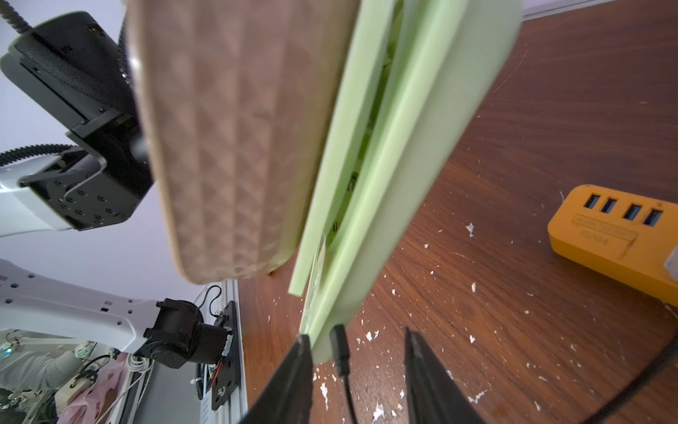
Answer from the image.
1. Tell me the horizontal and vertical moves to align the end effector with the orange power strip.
right by 7.0 inches and up by 0.3 inches
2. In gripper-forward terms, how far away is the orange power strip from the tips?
approx. 3.1 inches
